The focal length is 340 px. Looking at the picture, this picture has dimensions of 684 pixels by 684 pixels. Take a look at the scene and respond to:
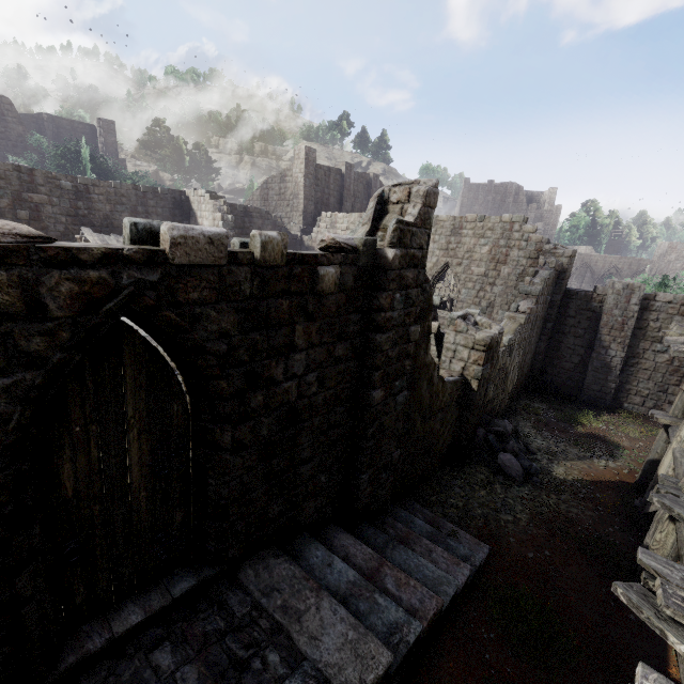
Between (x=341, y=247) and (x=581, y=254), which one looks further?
(x=581, y=254)

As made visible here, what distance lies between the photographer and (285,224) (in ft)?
100

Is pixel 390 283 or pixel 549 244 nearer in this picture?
pixel 390 283

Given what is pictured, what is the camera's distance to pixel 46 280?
2648mm

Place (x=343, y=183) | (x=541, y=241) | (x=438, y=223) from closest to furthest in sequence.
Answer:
(x=541, y=241) → (x=438, y=223) → (x=343, y=183)

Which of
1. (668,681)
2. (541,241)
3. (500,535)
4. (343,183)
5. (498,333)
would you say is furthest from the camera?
(343,183)

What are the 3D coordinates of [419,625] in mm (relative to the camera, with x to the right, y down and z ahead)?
(1093, 4003, 4824)

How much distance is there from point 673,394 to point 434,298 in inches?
566

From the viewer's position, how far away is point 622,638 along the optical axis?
20.5 ft

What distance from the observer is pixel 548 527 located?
29.0ft

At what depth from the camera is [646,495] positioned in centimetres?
873

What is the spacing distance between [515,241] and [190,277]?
18898 millimetres

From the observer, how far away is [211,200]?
64.8ft

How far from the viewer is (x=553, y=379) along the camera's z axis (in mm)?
19031

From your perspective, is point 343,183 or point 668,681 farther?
point 343,183

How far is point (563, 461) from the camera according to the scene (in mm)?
12148

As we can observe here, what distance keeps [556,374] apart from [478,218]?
382 inches

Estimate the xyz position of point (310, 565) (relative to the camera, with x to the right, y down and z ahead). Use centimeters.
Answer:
(-52, 367, 560)

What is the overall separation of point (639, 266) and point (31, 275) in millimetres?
72000

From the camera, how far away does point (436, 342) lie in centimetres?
1185

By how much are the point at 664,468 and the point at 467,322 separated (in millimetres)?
6064

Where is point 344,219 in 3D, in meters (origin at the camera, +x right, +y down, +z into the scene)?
(0.20, -9.15, 25.58)

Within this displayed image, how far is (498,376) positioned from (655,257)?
63742mm
